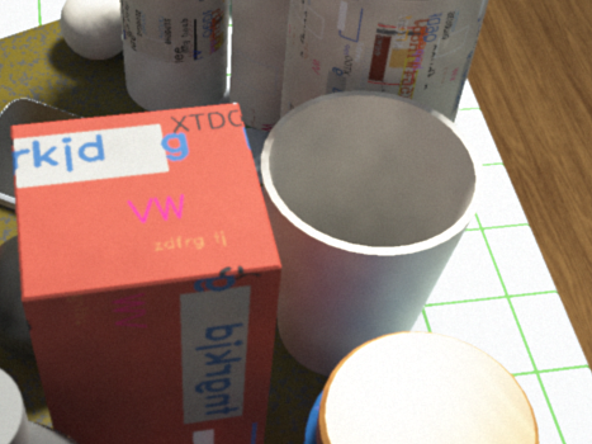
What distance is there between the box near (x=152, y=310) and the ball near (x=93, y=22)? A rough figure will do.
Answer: approximately 0.33 metres
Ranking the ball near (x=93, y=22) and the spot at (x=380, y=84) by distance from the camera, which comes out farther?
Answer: the ball near (x=93, y=22)
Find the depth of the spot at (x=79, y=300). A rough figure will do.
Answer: approximately 0.27 metres
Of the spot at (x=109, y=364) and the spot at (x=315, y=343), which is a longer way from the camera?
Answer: the spot at (x=315, y=343)
